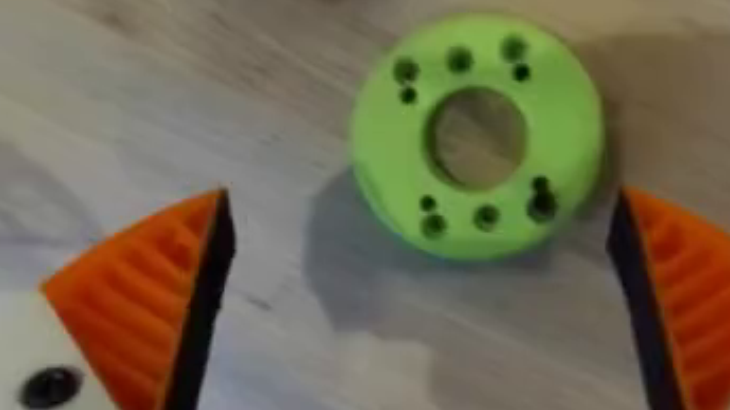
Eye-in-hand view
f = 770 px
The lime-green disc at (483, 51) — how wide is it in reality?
About 8.8 centimetres.

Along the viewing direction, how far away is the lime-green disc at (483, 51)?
About 26.7 centimetres.

